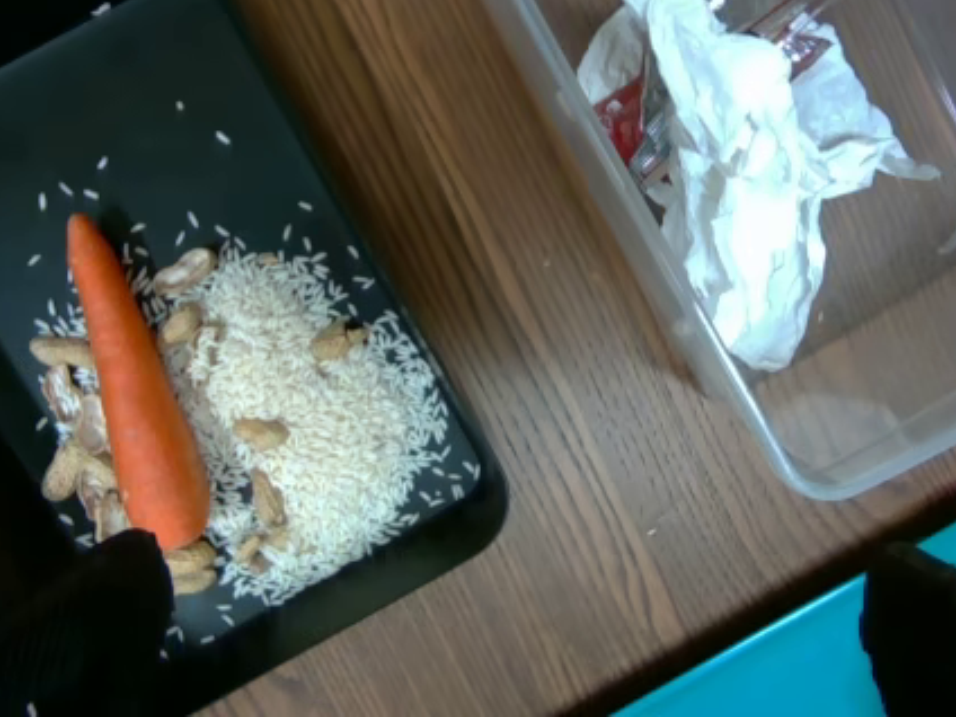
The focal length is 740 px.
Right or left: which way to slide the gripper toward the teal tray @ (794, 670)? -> right
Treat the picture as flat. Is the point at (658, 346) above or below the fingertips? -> above
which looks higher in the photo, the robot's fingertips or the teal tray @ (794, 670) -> the robot's fingertips
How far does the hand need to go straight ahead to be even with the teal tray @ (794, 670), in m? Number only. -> 0.155
